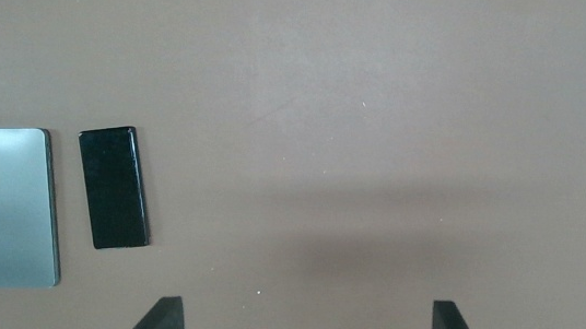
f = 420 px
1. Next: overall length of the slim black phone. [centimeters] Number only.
15
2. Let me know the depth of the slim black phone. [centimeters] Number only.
54
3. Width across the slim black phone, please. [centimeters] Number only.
7
